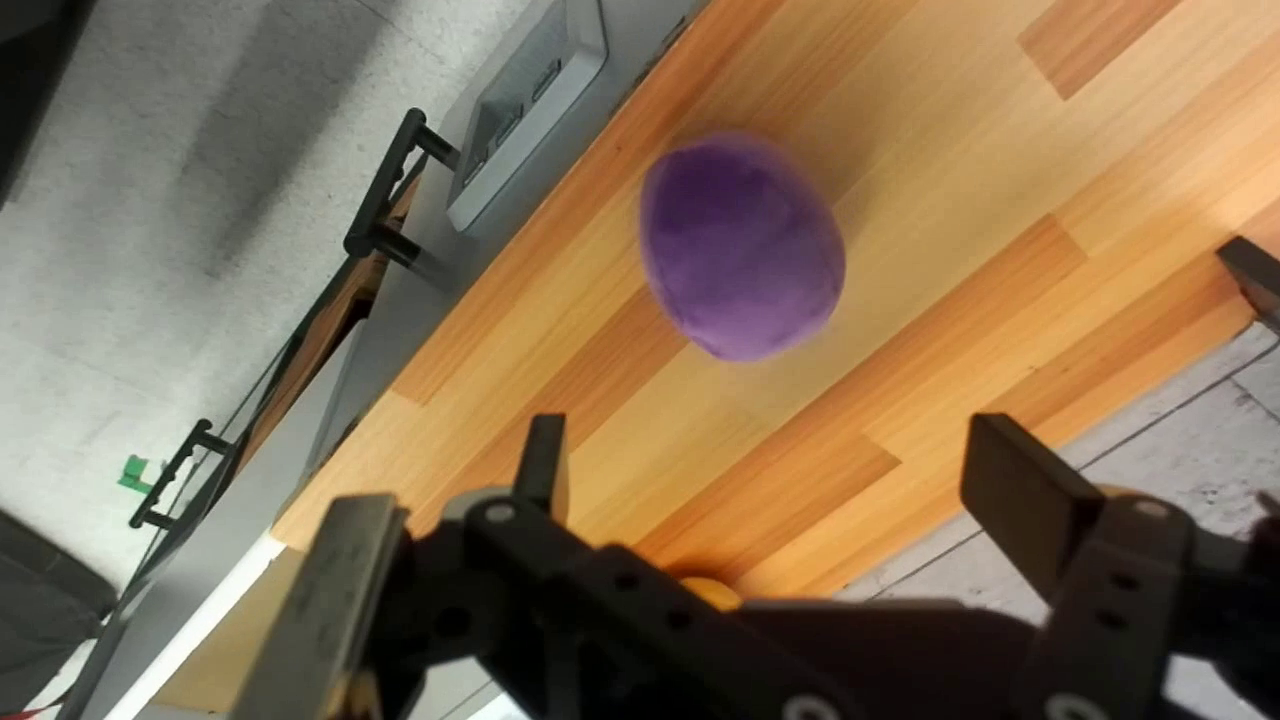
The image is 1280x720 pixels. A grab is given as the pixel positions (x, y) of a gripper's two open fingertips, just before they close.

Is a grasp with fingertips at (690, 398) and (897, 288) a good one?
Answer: No

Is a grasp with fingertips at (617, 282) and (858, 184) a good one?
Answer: Yes

